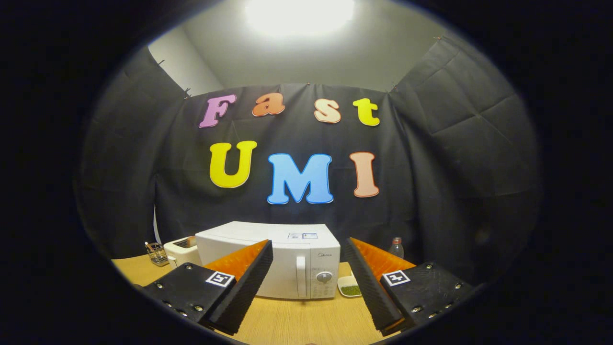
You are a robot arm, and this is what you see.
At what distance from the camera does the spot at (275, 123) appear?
around 899 mm
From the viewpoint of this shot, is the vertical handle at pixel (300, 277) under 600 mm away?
yes
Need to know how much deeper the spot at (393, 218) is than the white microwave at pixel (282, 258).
around 463 mm
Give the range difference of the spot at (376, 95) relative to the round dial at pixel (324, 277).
around 697 mm
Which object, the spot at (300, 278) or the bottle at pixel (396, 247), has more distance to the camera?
the bottle at pixel (396, 247)
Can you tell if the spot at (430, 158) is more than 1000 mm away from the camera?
no
